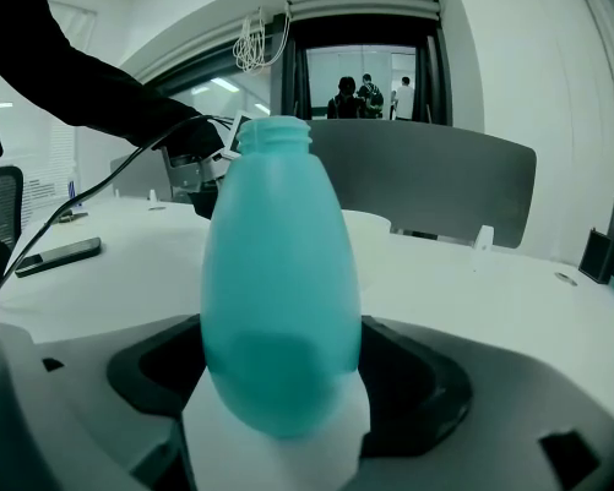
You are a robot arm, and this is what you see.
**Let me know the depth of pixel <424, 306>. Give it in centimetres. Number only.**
20.1

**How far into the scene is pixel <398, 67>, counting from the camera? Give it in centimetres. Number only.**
75.6

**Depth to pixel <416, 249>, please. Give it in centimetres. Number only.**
35.5

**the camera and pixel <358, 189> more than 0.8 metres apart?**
no

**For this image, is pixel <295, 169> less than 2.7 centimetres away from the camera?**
no

